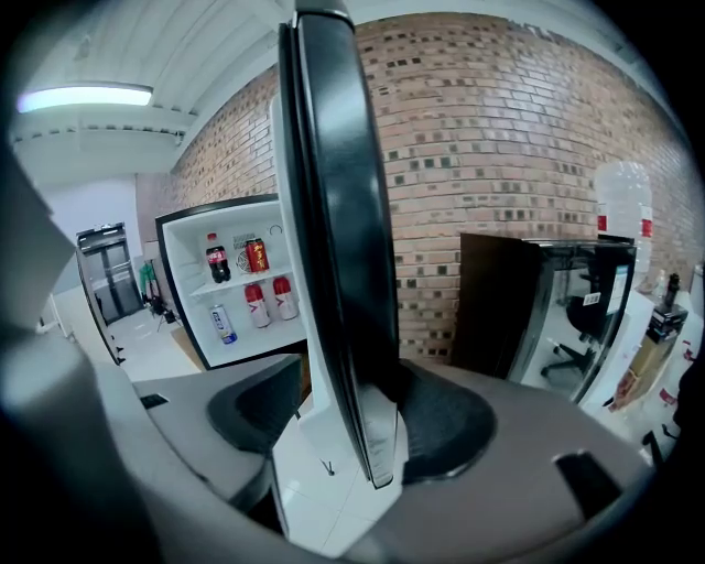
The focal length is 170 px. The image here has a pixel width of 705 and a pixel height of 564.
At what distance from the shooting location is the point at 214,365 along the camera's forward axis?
0.385 meters

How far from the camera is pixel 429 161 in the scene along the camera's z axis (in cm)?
60.4

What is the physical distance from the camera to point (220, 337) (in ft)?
1.532

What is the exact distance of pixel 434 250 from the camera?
71.1cm

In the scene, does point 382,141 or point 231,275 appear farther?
point 382,141

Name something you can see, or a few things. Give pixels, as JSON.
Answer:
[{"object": "black cabinet", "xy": [530, 310]}]

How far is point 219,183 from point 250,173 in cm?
42.9

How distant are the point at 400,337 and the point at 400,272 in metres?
0.389

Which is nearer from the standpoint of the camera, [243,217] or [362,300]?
[362,300]

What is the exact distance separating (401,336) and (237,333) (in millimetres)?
813

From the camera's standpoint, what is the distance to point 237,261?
546mm

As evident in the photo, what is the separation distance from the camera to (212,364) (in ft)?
1.250

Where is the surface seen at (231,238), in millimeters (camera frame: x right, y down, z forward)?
(-423, -133, 527)

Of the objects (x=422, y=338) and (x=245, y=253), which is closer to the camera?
(x=245, y=253)

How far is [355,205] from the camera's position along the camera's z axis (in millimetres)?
61

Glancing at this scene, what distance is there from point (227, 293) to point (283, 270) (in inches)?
9.86

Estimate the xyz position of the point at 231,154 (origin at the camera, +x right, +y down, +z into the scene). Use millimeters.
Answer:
(-897, -930, 957)

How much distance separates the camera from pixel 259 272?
20.31 inches
